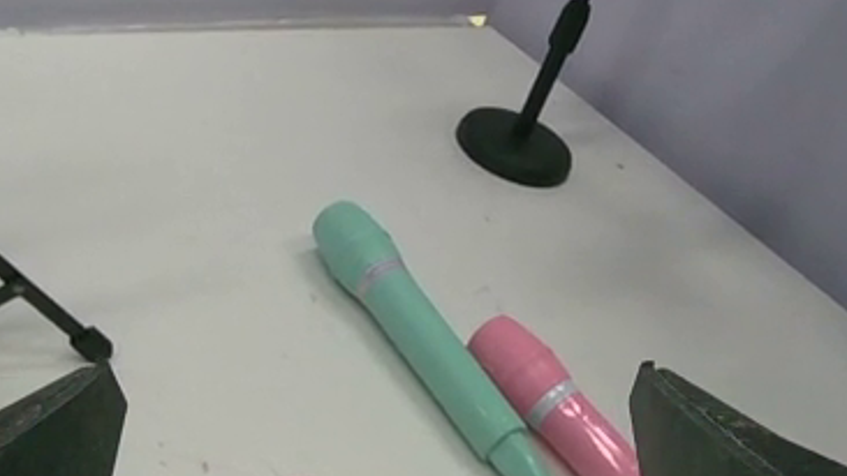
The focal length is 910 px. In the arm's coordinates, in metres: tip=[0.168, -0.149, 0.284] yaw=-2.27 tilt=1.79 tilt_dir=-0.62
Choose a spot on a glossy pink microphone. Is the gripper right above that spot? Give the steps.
Glossy pink microphone: at (533, 380)
Where the gripper would land: below the picture
Error right in the picture ~ 0.154 m
Error up in the picture ~ 0.288 m
Picture right, in the arm's axes = (cos(yaw), sin(yaw)) = (cos(-2.27), sin(-2.27)) = (-0.644, -0.765)
Picture up, in the arm's axes = (-sin(yaw), cos(yaw)) = (0.765, -0.644)
Move = error right * picture right + error up * picture up = 0.154 * (-0.644, -0.765) + 0.288 * (0.765, -0.644) = (0.121, -0.303) m
Goal = tip + move = (0.168, -0.149) + (0.121, -0.303) = (0.289, -0.452) m
Distance to move = sqrt(0.121**2 + (-0.303)**2) = 0.326 m
Lined up (within 0.02 m)? 0.326 >= 0.02, so no
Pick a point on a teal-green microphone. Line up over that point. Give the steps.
Teal-green microphone: at (364, 259)
Where the gripper would land: below the picture
Error right in the picture ~ 0.046 m
Error up in the picture ~ 0.362 m
Picture right, in the arm's axes = (cos(yaw), sin(yaw)) = (cos(-2.27), sin(-2.27)) = (-0.644, -0.765)
Picture up, in the arm's axes = (-sin(yaw), cos(yaw)) = (0.765, -0.644)
Move = error right * picture right + error up * picture up = 0.046 * (-0.644, -0.765) + 0.362 * (0.765, -0.644) = (0.247, -0.268) m
Goal = tip + move = (0.168, -0.149) + (0.247, -0.268) = (0.415, -0.417) m
Distance to move = sqrt(0.247**2 + (-0.268)**2) = 0.364 m
Lined up before the move (within 0.02 m)? 0.364 >= 0.02, so no
